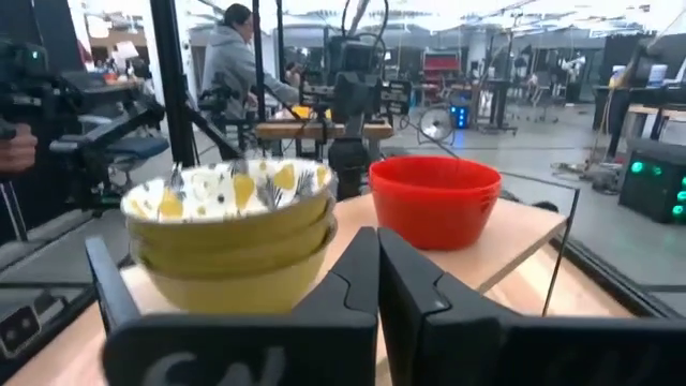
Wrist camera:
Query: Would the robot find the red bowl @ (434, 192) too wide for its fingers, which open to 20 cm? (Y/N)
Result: N
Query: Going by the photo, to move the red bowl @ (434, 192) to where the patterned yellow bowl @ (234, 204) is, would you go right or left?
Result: left
